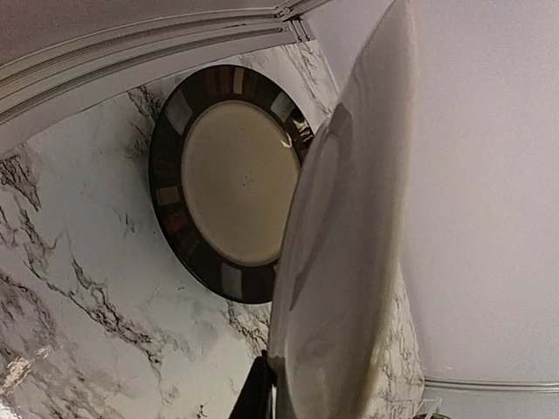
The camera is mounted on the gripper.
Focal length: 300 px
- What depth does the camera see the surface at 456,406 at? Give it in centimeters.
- around 76.1 centimeters
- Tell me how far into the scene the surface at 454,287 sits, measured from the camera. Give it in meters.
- around 0.622 meters
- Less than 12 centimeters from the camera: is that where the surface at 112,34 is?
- no
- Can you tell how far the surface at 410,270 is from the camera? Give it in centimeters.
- around 66.0 centimeters
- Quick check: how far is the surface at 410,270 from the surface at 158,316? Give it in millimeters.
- around 612 millimeters
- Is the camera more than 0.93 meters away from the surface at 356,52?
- no
